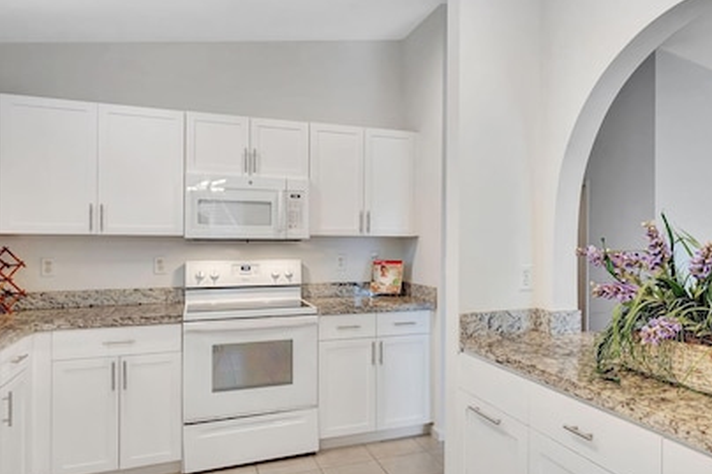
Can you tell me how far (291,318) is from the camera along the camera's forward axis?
10.6 ft

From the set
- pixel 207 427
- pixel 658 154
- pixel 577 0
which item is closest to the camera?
pixel 577 0

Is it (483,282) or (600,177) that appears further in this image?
(600,177)

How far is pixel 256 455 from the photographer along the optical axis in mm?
3182

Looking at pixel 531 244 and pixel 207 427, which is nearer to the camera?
pixel 531 244

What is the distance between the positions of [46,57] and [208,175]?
1.21m

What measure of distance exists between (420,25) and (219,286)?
223 centimetres

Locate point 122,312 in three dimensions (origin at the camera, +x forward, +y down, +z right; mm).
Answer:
(3228, 426, -1290)

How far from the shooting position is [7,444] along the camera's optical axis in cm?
258

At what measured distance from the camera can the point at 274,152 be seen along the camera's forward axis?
3.58 meters

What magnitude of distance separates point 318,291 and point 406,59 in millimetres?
1846

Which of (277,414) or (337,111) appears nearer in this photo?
(277,414)

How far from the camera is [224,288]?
144 inches

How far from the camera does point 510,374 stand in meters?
1.87

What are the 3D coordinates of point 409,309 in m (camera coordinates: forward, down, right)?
(3.48, 0.47, 0.36)

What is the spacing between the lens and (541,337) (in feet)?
7.13

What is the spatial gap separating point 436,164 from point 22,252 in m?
2.54

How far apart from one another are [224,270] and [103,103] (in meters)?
1.25

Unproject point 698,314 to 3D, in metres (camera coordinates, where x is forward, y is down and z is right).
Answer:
(1.44, 0.22, 0.99)

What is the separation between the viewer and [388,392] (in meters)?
3.47

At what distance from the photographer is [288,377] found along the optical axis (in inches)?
128

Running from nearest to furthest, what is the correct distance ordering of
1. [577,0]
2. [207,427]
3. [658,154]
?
[577,0], [207,427], [658,154]

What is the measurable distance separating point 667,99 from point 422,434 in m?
2.97
